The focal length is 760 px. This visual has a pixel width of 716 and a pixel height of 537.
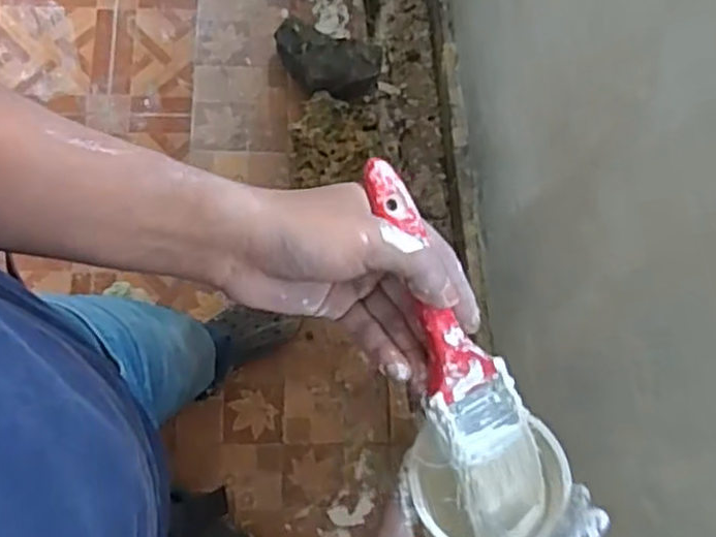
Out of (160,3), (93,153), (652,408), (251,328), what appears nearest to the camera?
(93,153)

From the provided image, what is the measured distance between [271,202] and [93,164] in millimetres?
89

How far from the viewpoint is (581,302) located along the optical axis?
1.090 m

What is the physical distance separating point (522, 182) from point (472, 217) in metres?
0.319

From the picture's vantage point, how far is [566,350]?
1.145 metres

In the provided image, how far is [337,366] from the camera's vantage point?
1.467 m

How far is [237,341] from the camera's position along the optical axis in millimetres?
1383

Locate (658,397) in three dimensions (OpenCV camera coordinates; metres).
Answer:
(0.341, 0.147, 0.893)

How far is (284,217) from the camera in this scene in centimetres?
37.1

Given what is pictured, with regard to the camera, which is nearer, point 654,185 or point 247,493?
point 654,185

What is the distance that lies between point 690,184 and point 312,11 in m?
1.091

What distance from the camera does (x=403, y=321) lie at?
420 millimetres

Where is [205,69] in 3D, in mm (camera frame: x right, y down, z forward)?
(-336, -438, 1646)

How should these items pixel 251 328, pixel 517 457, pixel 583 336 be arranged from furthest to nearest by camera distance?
pixel 251 328, pixel 583 336, pixel 517 457

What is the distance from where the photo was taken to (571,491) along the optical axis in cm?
42.2

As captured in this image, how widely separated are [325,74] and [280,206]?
3.738 ft

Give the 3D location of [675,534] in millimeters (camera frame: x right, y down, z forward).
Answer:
(345, 291, 856)

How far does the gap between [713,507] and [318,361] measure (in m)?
0.827

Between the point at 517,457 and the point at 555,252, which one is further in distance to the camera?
the point at 555,252

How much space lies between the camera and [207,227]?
0.370 metres

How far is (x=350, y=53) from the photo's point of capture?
1479mm

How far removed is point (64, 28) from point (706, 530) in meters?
1.548

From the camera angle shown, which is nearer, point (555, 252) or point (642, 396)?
point (642, 396)
